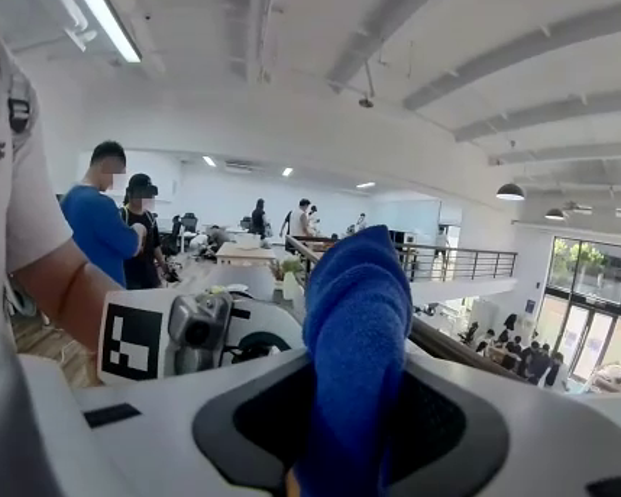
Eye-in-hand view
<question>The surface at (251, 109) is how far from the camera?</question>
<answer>roughly 3.21 m</answer>
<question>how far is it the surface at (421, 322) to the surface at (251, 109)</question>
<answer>roughly 3.80 m</answer>
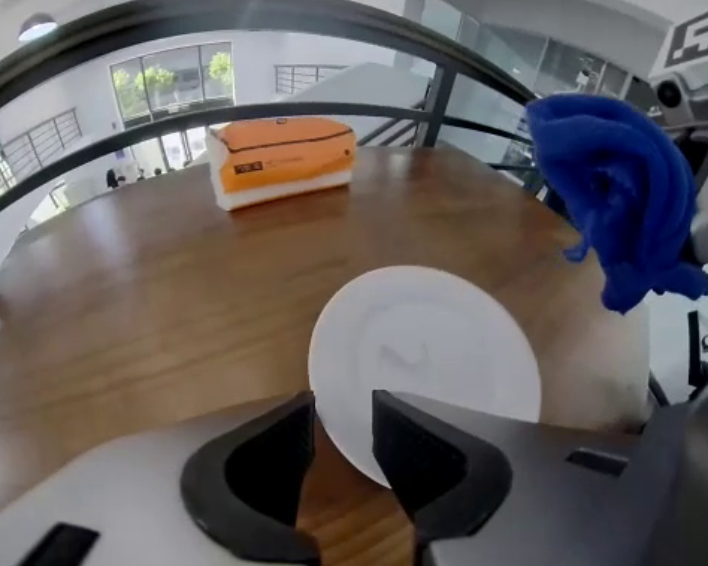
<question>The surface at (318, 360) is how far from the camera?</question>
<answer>roughly 0.12 m</answer>
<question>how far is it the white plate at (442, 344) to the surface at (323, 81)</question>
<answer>roughly 2.22 m</answer>
